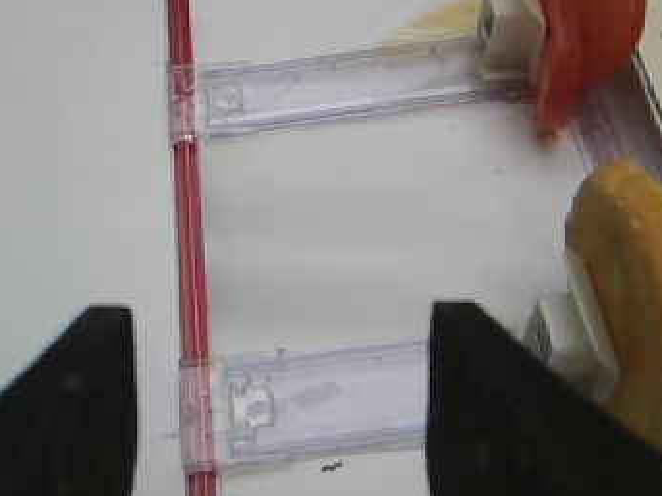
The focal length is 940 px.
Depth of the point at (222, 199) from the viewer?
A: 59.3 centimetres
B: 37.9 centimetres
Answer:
B
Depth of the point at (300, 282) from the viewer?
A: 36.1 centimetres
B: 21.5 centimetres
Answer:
A
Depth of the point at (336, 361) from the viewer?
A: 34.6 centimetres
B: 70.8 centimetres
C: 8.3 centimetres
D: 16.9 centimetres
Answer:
A
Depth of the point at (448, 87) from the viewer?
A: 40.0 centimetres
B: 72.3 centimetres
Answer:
A
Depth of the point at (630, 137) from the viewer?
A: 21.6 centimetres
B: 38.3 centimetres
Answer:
B
